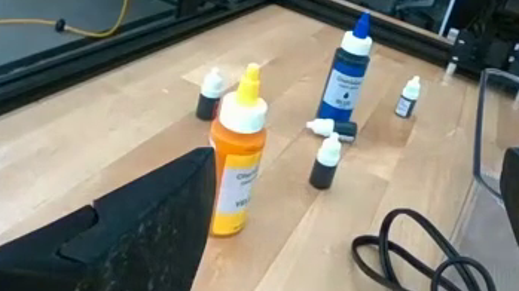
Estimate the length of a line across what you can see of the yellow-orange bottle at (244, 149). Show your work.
Physical size ≈ 2.8 cm
Opposite edges: (215, 148), (261, 151)
Size in the image = √((261 - 215)² + (151 - 148)²) = 46 px
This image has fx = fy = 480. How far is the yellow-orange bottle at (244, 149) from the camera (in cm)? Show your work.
Depth = focal length · physical size / size in the image = 480 · 2.8 / 46 = 29.2 cm
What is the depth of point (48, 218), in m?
0.298
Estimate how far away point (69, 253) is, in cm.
6.3
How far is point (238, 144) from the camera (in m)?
0.294
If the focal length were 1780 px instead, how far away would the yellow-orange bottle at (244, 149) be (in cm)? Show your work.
Depth = focal length · physical size / size in the image = 1780 · 2.8 / 46 = 108.3 cm
